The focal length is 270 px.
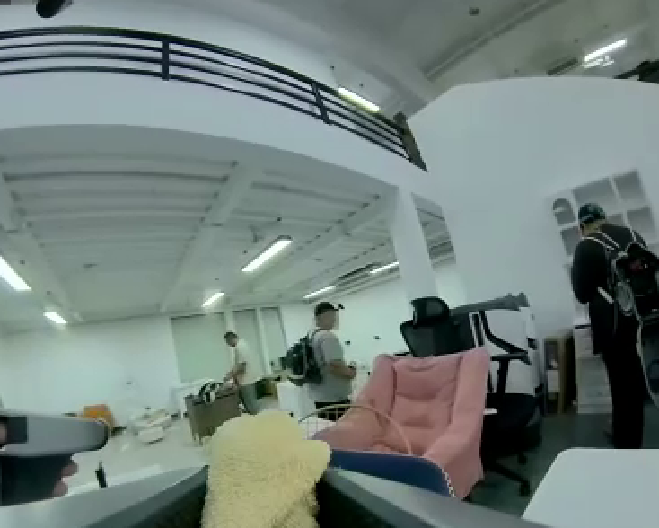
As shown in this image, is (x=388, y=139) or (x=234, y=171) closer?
(x=234, y=171)

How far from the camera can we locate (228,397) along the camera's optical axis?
3.80 metres

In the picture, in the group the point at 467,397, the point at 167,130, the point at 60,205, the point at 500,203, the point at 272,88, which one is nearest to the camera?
the point at 467,397

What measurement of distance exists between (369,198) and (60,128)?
318.8cm

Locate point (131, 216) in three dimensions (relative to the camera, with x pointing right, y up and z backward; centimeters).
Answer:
(-193.2, 57.9, -232.2)

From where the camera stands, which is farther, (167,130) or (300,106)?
(300,106)

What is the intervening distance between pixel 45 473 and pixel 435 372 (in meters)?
1.43

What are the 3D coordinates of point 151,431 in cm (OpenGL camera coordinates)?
(-312.4, -291.7, -351.7)

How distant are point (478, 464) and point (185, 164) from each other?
105.68 inches

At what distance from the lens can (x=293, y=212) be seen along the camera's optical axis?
3430mm

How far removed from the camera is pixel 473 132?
3.22 m

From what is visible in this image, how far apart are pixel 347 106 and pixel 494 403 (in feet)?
11.06

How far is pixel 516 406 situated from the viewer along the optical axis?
128.3 centimetres

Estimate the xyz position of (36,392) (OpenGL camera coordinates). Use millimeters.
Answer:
(-5545, -2156, -2894)

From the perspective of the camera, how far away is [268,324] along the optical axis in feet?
19.79

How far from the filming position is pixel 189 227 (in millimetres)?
2912

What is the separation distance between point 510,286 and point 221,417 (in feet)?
14.28

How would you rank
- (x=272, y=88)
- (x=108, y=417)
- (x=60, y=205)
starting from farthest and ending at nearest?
(x=108, y=417)
(x=272, y=88)
(x=60, y=205)

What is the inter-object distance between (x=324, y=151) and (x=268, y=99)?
2.365 ft

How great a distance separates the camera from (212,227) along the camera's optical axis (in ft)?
8.93

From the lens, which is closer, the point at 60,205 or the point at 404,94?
the point at 60,205

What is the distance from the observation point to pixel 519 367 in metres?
1.67

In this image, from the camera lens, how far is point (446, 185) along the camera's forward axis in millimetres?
3473
